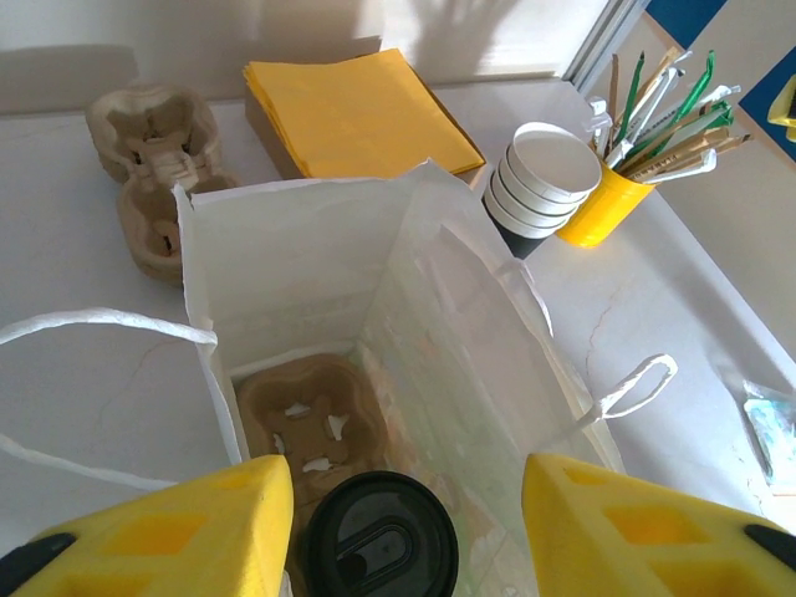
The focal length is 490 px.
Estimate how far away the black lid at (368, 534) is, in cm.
27.8
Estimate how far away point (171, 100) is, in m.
0.478
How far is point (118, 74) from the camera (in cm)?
52.9
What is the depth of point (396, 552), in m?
0.268
